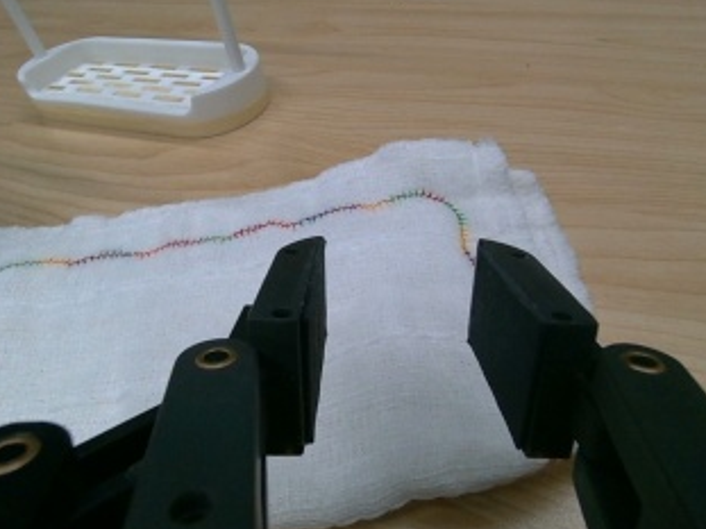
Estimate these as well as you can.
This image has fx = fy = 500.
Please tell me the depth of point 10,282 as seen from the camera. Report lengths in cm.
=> 20.1
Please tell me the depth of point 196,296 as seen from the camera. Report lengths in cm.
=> 18.8
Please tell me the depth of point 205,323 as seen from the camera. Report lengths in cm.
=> 17.9
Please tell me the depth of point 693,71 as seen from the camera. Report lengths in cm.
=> 25.6
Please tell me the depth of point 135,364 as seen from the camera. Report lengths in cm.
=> 16.9
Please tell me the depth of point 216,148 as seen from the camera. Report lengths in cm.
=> 26.4
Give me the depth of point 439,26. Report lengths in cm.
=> 33.7
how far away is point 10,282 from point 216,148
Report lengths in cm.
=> 11.5
